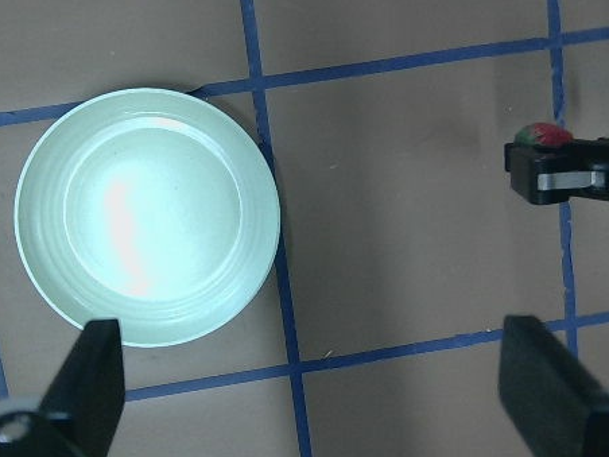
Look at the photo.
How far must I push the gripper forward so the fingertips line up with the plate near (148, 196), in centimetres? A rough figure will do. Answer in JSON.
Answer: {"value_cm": 32}
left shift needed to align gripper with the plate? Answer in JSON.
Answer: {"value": true}
